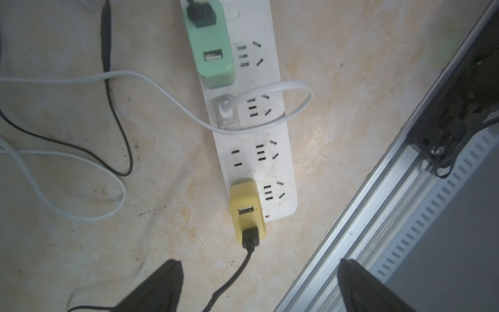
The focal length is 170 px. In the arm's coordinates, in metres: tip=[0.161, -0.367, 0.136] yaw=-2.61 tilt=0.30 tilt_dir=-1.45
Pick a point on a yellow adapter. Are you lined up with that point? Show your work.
Yellow adapter: pixel (247, 208)
Spot straight below the gripper: (243, 209)
Error right in the picture ~ 0.004 m
Error up in the picture ~ 0.000 m
Picture right, in the arm's axes = (cos(yaw), sin(yaw)) = (cos(-2.61), sin(-2.61)) = (-0.862, -0.507)
Picture up, in the arm's axes = (-sin(yaw), cos(yaw)) = (0.507, -0.862)
Move = error right * picture right + error up * picture up = 0.004 * (-0.862, -0.507) + 0.000 * (0.507, -0.862) = (-0.003, -0.002) m
Target = tip + move = (0.161, -0.367) + (-0.003, -0.002) = (0.158, -0.369) m
Distance to move = sqrt((-0.003)**2 + (-0.002)**2) = 0.004 m
Lined up (within 0.02 m)? 0.004 < 0.02, so yes
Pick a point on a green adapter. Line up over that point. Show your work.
Green adapter: pixel (213, 49)
Spot straight below the gripper: (243, 209)
Error right in the picture ~ -0.019 m
Error up in the picture ~ 0.112 m
Picture right, in the arm's axes = (cos(yaw), sin(yaw)) = (cos(-2.61), sin(-2.61)) = (-0.862, -0.507)
Picture up, in the arm's axes = (-sin(yaw), cos(yaw)) = (0.507, -0.862)
Move = error right * picture right + error up * picture up = -0.019 * (-0.862, -0.507) + 0.112 * (0.507, -0.862) = (0.073, -0.087) m
Target = tip + move = (0.161, -0.367) + (0.073, -0.087) = (0.234, -0.454) m
Distance to move = sqrt(0.073**2 + (-0.087)**2) = 0.114 m
Lined up before the move (within 0.02 m)? 0.114 >= 0.02, so no
